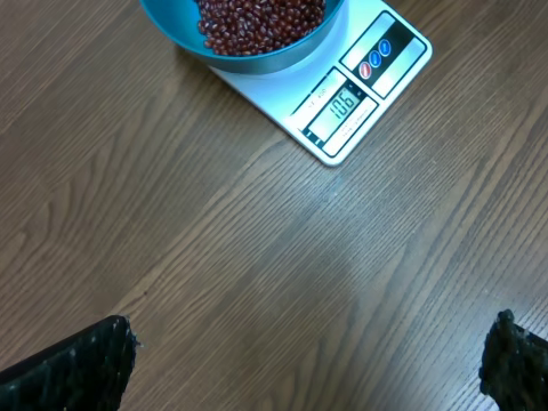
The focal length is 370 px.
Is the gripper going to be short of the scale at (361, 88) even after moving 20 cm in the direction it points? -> Yes.
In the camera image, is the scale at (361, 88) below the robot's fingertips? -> No.
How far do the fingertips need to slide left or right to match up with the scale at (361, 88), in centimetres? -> 4.3 cm right.
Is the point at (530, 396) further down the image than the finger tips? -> Yes.
